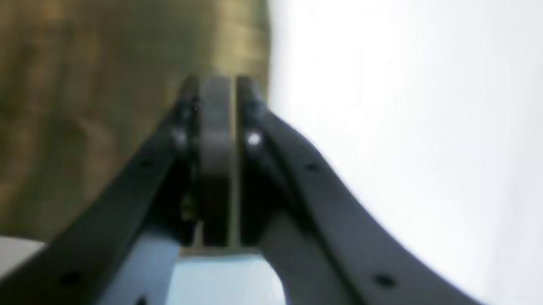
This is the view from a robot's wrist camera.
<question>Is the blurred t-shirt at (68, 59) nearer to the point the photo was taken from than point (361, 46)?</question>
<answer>yes</answer>
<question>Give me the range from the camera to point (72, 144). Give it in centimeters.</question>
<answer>I'd say 20.1 centimeters.</answer>
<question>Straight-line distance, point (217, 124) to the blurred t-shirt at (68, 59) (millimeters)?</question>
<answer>147 millimeters or so.</answer>
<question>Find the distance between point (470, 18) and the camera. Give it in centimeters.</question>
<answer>Its depth is about 23.4 centimeters.</answer>
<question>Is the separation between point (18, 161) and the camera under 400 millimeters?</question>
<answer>yes</answer>
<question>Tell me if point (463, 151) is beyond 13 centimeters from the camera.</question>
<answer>yes</answer>
